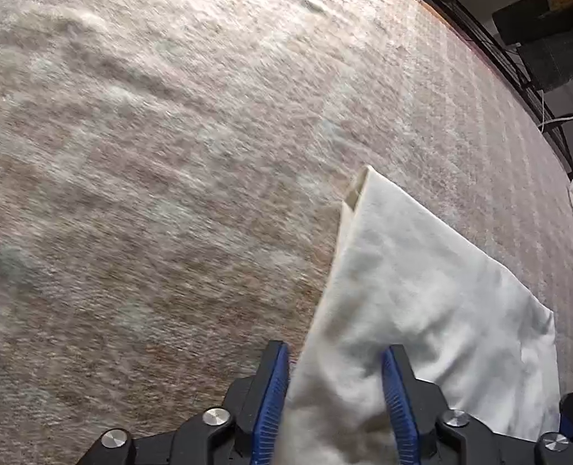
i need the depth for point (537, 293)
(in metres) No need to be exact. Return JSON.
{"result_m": 0.24}
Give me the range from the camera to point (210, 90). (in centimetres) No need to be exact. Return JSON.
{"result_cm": 15}
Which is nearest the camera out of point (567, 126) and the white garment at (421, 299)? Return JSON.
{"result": "white garment at (421, 299)"}
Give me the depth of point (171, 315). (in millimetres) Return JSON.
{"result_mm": 112}
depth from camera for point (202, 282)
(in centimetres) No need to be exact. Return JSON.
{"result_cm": 12}
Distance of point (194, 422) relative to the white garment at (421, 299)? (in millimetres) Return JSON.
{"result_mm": 115}
